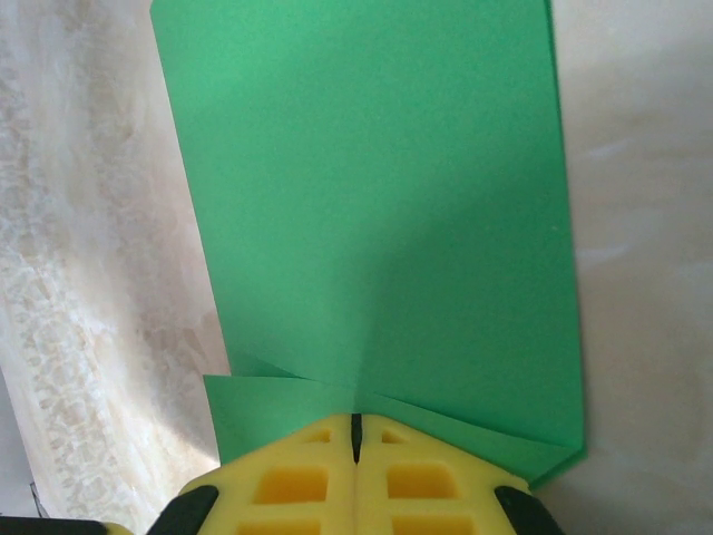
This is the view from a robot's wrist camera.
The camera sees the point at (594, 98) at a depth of 5 centimeters.
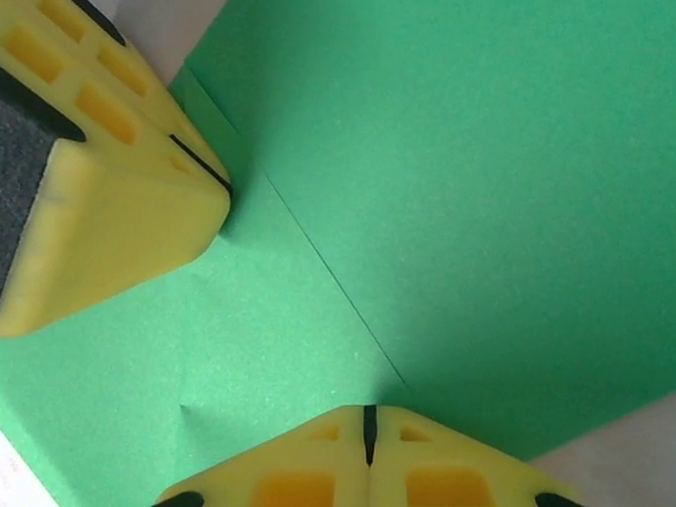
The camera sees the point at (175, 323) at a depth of 12 centimeters.
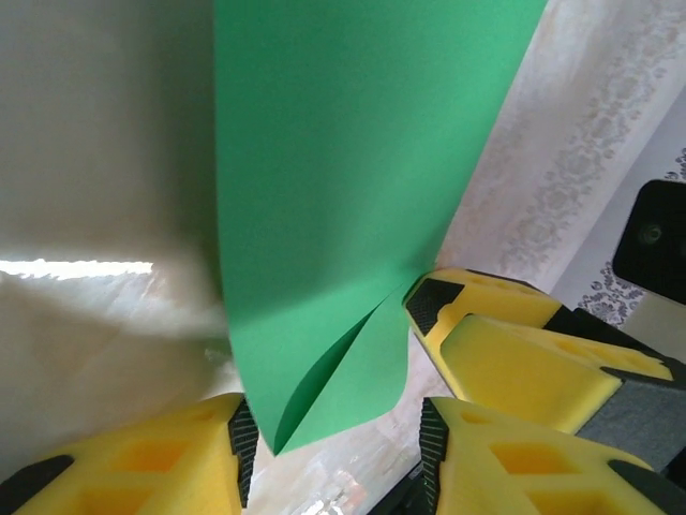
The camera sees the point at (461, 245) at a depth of 18 centimeters.
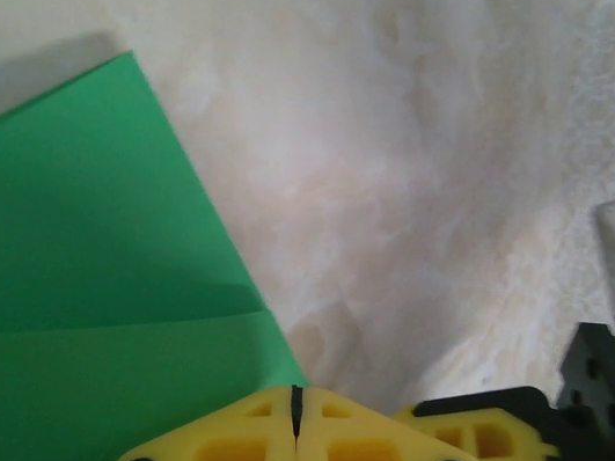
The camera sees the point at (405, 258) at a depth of 16 centimeters.
